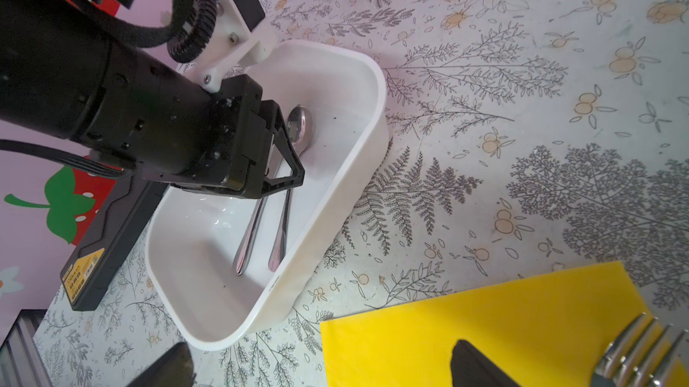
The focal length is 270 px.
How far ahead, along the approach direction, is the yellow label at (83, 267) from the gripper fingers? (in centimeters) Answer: Along the tool axis, the yellow label at (83, 267) sits beyond the tool tip by 23.5 centimeters.
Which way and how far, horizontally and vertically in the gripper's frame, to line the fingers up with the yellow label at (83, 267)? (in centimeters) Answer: Aligning the claw with the yellow label at (83, 267) in gripper coordinates takes 32.9 centimeters to the left and 14.9 centimeters down.
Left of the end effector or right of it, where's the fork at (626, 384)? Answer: Relative to the end effector, the fork at (626, 384) falls on the right.
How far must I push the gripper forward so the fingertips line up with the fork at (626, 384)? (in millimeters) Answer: Ignoring sideways offset, the fork at (626, 384) is ahead of the fingertips along the gripper's axis by 22 millimeters.
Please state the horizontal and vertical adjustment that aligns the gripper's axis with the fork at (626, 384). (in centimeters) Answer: In the gripper frame, pointing the fingers straight at the fork at (626, 384) calls for a shift of 16.2 centimeters to the right and 5.3 centimeters down.
